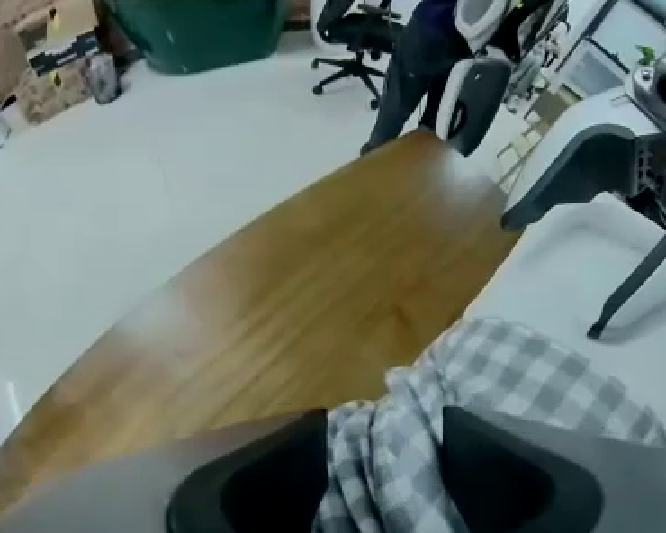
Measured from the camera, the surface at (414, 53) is 0.79 m away.
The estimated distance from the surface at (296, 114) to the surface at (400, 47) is 0.89 m.
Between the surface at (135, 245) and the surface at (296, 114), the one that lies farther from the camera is the surface at (296, 114).
